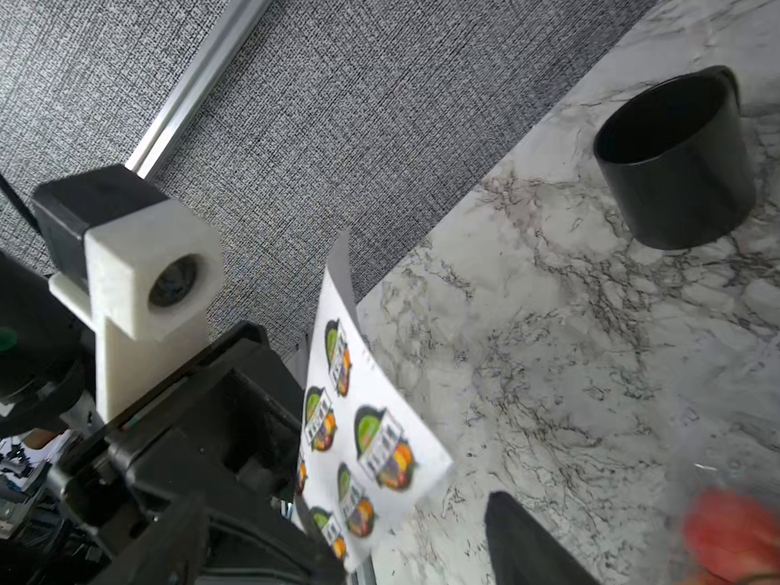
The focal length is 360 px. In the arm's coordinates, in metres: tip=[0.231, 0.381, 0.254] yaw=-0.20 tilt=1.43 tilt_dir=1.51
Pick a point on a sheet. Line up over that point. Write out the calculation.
Sheet: at (363, 444)
Going straight down, the gripper lands at: (360, 522)
Offset right in the image ≈ 0.015 m
Offset up in the image ≈ 0.008 m
Image right, in the arm's axes = (cos(yaw), sin(yaw)) = (cos(-0.20), sin(-0.20)) = (0.980, -0.199)
Image up, in the arm's axes = (-sin(yaw), cos(yaw)) = (0.199, 0.980)
Move = offset right × image right + offset up × image up = 0.015 × (0.980, -0.199) + 0.008 × (0.199, 0.980) = (0.016, 0.005) m
New position = tip + move = (0.231, 0.381) + (0.016, 0.005) = (0.247, 0.386) m
Length of the move = √(0.016² + 0.005²) = 0.017 m
Lined up before moving (within 0.02 m)? 0.017 < 0.02, so yes
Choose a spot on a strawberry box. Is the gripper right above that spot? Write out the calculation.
Strawberry box: at (735, 549)
Going straight down, the gripper lands at: (360, 522)
Offset right in the image ≈ 0.072 m
Offset up in the image ≈ 0.030 m, after correcting for the viewing angle (in raw pixels, the point is below the landing spot)
Image right, in the arm's axes = (cos(yaw), sin(yaw)) = (cos(-0.20), sin(-0.20)) = (0.980, -0.199)
Image up, in the arm's axes = (-sin(yaw), cos(yaw)) = (0.199, 0.980)
Move = offset right × image right + offset up × image up = 0.072 × (0.980, -0.199) + 0.030 × (0.199, 0.980) = (0.077, 0.015) m
New position = tip + move = (0.231, 0.381) + (0.077, 0.015) = (0.308, 0.396) m
Length of the move = √(0.077² + 0.015²) = 0.078 m
Lined up (within 0.02 m)? 0.078 ≥ 0.02, so no
